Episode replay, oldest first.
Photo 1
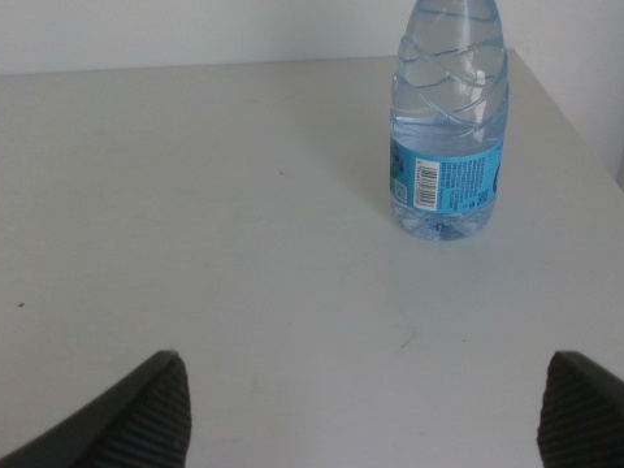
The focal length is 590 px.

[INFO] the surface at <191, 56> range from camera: 61.1 cm
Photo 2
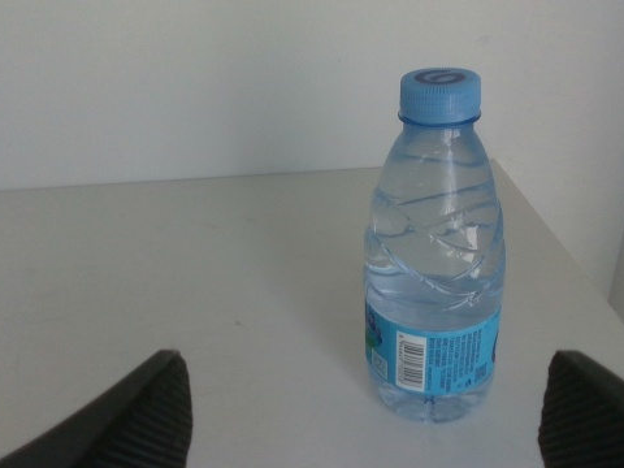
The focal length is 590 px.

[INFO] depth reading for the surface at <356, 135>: 55.2 cm
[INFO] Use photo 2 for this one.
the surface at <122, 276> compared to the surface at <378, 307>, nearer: the surface at <378, 307>
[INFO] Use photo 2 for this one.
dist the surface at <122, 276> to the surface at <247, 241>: 9.4 cm
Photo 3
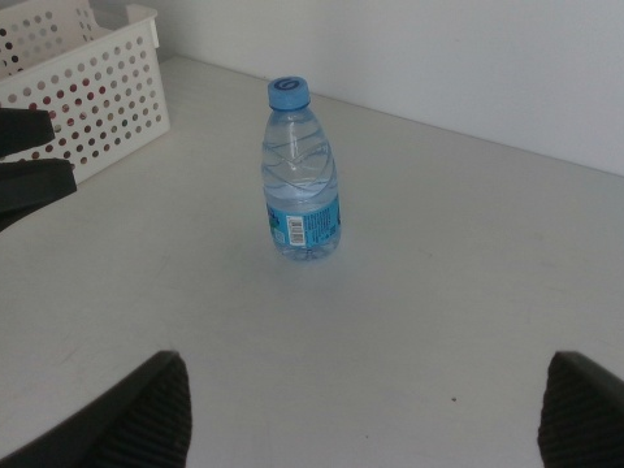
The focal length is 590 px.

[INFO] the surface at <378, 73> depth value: 72.7 cm
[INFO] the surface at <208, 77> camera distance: 88.0 cm
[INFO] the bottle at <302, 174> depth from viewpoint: 48.3 cm
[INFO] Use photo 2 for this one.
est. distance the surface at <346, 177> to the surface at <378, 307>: 29.5 cm
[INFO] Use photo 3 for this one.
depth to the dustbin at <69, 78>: 61.0 cm
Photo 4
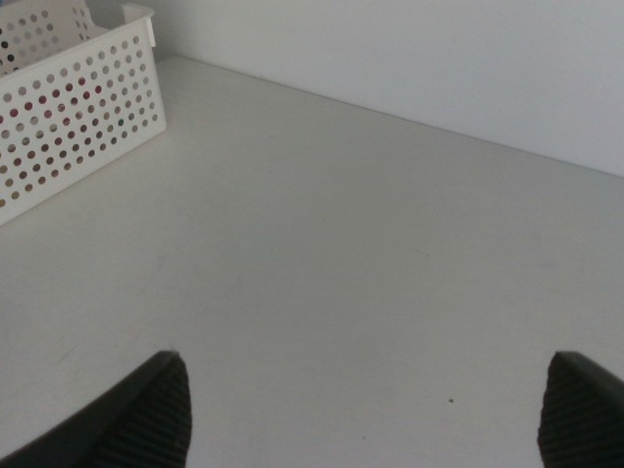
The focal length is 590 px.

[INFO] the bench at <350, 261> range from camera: 54.6 cm
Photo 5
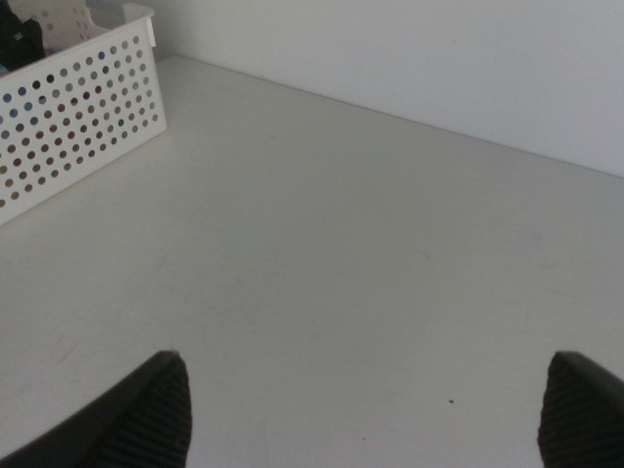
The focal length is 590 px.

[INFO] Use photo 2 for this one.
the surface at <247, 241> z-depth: 45.7 cm
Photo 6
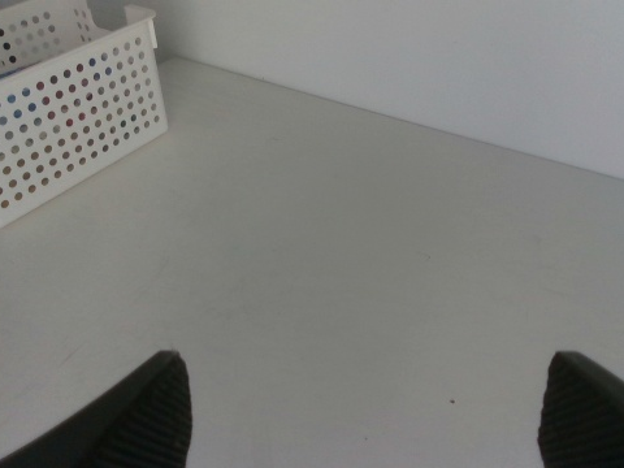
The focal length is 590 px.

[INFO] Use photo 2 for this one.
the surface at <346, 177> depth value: 55.0 cm
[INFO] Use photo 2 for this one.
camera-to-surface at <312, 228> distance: 47.1 cm
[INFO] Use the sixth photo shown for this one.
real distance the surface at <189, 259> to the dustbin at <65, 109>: 21.2 cm
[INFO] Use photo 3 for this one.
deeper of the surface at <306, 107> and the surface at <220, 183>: the surface at <220, 183>
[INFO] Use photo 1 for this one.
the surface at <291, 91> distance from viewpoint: 55.5 cm
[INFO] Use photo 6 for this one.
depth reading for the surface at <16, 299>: 54.4 cm
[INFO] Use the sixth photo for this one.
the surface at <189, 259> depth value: 56.9 cm
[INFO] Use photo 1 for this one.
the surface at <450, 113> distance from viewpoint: 31.0 cm
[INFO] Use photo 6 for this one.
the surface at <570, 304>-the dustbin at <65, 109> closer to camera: the surface at <570, 304>
